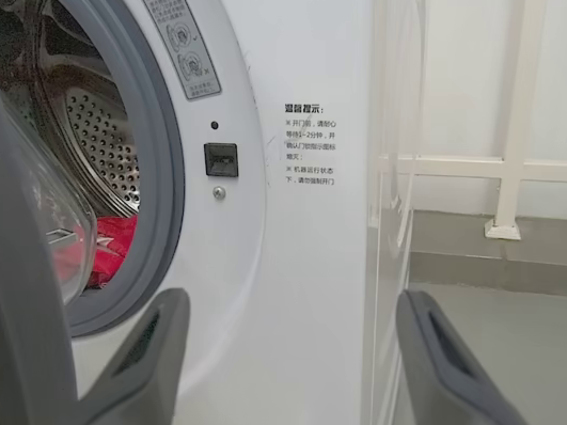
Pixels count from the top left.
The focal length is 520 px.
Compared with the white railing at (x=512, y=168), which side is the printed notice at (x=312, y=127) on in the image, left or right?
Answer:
Left.
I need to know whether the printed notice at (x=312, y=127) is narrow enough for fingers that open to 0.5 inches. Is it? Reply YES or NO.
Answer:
NO.
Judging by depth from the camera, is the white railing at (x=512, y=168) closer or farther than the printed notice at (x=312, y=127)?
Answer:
Farther.
